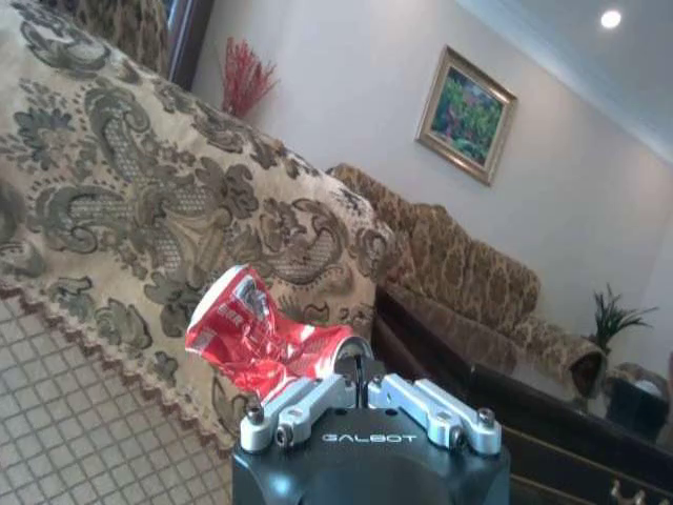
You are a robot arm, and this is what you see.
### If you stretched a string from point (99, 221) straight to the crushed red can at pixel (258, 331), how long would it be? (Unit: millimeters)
262 millimeters.

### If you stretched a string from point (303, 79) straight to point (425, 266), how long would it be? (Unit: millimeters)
1432 millimeters.

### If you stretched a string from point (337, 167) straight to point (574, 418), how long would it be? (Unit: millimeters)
1900 millimeters.

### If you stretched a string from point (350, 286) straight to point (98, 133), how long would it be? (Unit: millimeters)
319 millimeters.

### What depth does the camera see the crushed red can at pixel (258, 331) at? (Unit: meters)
0.229 meters.

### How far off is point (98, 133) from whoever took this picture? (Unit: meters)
0.368 meters.

